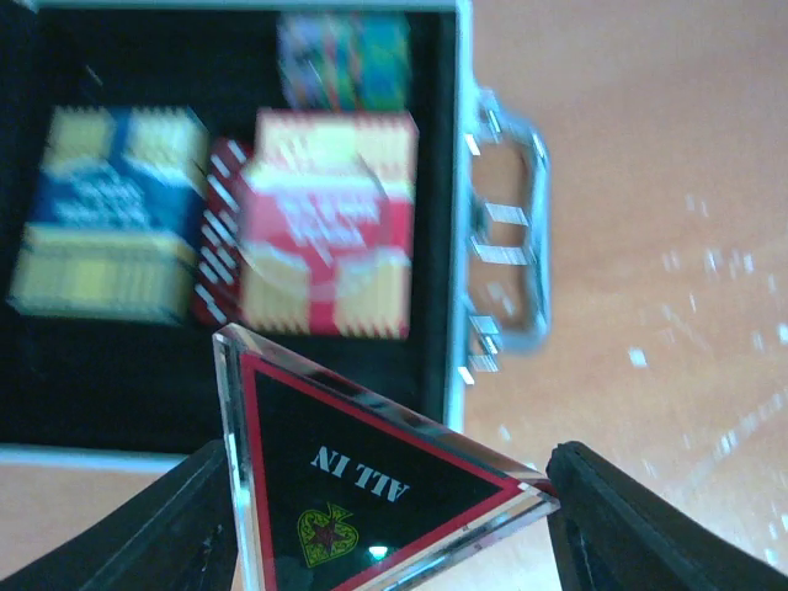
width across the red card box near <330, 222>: 7 centimetres
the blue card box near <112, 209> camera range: 20 centimetres
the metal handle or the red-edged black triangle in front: The red-edged black triangle
